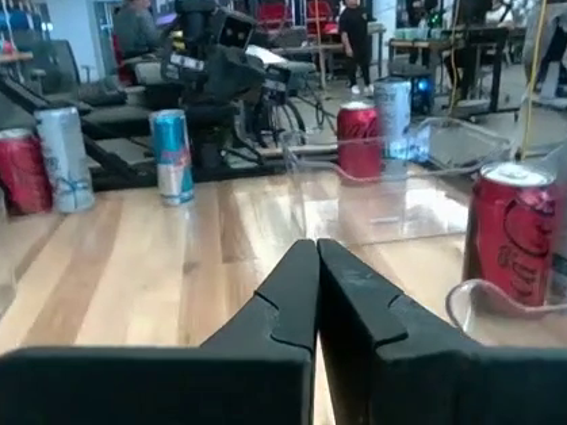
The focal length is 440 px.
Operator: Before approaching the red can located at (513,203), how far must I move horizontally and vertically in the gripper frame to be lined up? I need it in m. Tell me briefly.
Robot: The gripper should go 0.172 m right and 0.076 m down.
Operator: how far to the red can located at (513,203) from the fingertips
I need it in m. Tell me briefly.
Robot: The red can located at (513,203) is 0.281 m away.
